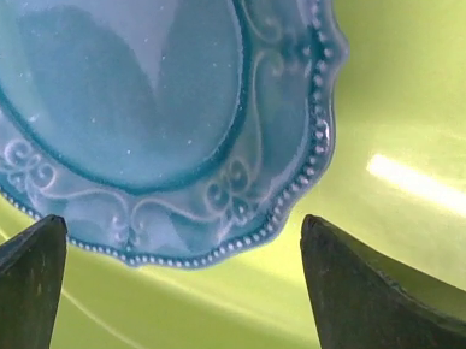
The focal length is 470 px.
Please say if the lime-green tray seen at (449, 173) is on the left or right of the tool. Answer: right
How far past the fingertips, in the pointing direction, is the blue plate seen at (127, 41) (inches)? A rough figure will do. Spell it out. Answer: three inches
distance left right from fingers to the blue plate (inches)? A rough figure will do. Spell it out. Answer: left by one inch
